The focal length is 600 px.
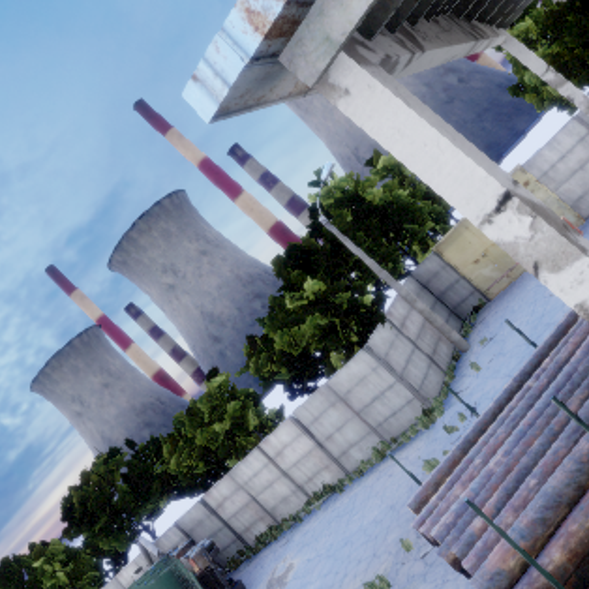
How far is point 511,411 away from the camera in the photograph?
9.16 metres

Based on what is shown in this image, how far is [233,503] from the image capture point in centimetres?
3187

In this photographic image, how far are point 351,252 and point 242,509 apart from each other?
14490mm

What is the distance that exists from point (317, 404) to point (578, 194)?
15.1 metres

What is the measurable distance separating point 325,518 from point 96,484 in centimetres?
2321

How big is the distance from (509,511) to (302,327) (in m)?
23.2

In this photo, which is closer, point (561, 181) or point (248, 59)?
point (248, 59)

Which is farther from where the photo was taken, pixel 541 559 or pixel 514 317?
pixel 514 317

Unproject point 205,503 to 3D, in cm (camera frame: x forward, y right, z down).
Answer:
(3254, -493, 1116)

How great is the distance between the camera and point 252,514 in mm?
31639

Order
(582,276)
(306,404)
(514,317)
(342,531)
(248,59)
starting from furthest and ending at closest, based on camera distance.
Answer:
(306,404) → (514,317) → (342,531) → (582,276) → (248,59)

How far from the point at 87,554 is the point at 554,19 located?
51601mm

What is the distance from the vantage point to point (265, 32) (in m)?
3.34

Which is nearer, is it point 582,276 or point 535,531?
point 582,276

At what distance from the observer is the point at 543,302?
2471 centimetres

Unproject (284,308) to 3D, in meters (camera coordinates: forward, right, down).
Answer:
(31.69, -0.68, 0.66)

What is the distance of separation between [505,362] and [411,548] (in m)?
8.39

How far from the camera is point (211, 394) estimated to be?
32.3 meters

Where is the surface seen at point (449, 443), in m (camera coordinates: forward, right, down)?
(21.33, 5.13, 5.00)

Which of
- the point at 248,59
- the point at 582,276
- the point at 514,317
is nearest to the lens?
the point at 248,59

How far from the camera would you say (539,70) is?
15.1 metres

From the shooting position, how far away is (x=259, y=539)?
3184 cm

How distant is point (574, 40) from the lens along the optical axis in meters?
27.5
